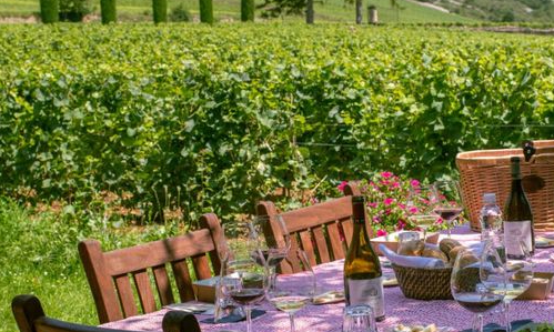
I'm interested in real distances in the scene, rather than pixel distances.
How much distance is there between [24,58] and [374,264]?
567 inches

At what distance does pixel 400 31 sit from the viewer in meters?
36.8

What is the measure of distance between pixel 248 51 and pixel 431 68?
7346 millimetres

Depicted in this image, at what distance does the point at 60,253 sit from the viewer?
805 cm

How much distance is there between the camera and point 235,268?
2991 millimetres

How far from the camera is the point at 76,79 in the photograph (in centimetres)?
1045

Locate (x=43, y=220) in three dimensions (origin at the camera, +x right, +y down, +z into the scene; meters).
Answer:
(-2.08, 0.49, 9.05)

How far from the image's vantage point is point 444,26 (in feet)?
186

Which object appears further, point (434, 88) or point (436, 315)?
point (434, 88)

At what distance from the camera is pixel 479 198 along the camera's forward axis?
15.7 ft

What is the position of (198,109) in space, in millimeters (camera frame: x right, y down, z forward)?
(-746, -536, 9575)

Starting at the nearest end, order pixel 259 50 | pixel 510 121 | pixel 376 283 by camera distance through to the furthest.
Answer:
pixel 376 283, pixel 510 121, pixel 259 50

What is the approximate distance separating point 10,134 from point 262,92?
2874 mm

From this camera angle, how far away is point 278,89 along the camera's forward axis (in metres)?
9.84

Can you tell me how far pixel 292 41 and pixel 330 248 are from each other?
2097 cm

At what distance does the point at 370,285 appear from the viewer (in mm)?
3076

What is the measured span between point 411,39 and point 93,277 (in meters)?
24.7

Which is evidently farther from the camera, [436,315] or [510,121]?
[510,121]

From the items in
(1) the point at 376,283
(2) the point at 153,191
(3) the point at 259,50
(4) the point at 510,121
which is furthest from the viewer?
(3) the point at 259,50

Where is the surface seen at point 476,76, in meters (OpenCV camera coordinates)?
(1.71, -0.77, 8.60)

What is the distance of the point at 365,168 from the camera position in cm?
931

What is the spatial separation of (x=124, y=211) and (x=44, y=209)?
1.09m

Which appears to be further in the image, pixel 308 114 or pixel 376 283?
pixel 308 114
